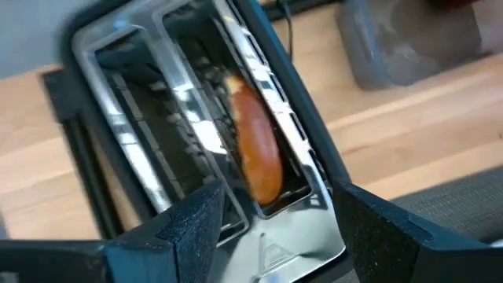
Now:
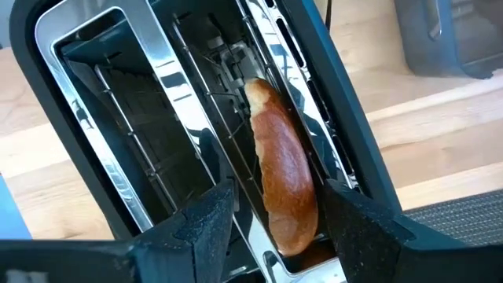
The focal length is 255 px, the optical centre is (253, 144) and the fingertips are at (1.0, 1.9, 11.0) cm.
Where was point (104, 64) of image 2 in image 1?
[122, 73]
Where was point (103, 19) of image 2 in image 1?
[129, 35]
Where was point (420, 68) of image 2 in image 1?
[366, 85]
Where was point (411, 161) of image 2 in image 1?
[371, 161]
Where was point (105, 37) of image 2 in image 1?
[129, 49]
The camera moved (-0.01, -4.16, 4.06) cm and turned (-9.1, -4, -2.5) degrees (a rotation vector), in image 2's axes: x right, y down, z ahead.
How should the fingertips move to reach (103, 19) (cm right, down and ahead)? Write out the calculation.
In image 1: (129, 35)
Lens distortion: small
With the camera's turn undone = (129, 35) rotated by (9.1, 4, 2.5) degrees = (147, -18)
Shift in x = 147 − 103 = 44 px
Pixels from centre = 147 − 253 = -106 px
Depth = (focal length × move right − pixels from centre × move ahead) ÷ shift = (255 × (-0.01) − (-106) × 4.06) ÷ 44 = (-2.55 − (-430.36)) ÷ 44 = 427.81 ÷ 44 = 9.7 cm
Right of the camera = (x − centre x) × depth ÷ focal length = (103 − 253) × 9.7 ÷ 255 = -5.7 cm
Down from the camera = (y − centre y) × depth ÷ focal length = (19 − 144) × 9.7 ÷ 255 = -4.8 cm
From the fingertips = (right, down, depth) − fingertips = (-5.7, -4.8, 9.7) − (1.0, 1.9, 11.0) = (-6.7, -6.7, -1.3) cm
Would closing now pinch that exact spot? no
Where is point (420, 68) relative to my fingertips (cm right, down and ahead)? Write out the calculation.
In image 1: (366, 85)
Lens distortion: small
With the camera's turn undone = (366, 85) rotated by (9.1, 4, 2.5) degrees = (398, 43)
Shift in y = 43 − 68 = -25 px
Pixels from centre = 43 − 144 = -101 px
Depth = (focal length × move down − pixels from centre × move ahead) ÷ shift = (255 × (-4.16) − (-101) × 4.06) ÷ (-25) = (-1060.8 − (-410.06)) ÷ (-25) = -650.74 ÷ (-25) = 26.0 cm
Right of the camera ≈ 17.2 cm
Down from the camera ≈ -7.8 cm
From the fingertips = (right, down, depth) − fingertips = (17.2, -7.8, 26.0) − (1.0, 1.9, 11.0) = (16.2, -9.7, 15.0) cm
Would closing now pinch that exact spot? no
